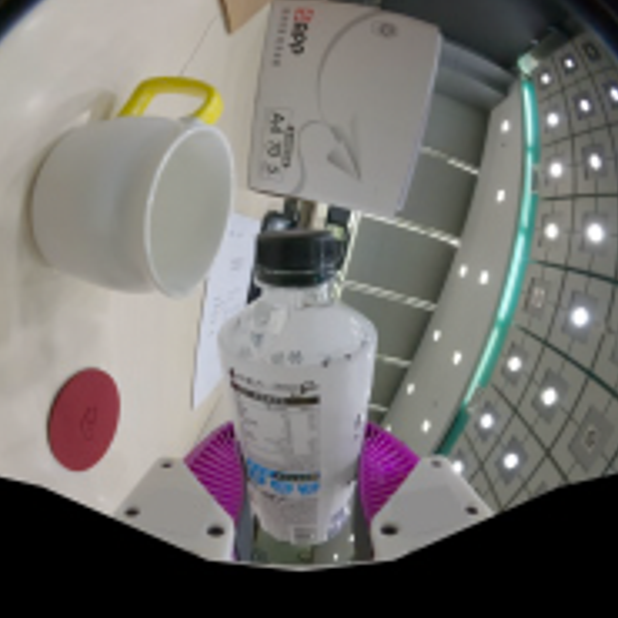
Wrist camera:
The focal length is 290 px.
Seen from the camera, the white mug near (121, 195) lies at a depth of 3.1 in.
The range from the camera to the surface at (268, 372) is 3.1 in.
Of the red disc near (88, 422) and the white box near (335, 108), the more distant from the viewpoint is the white box.
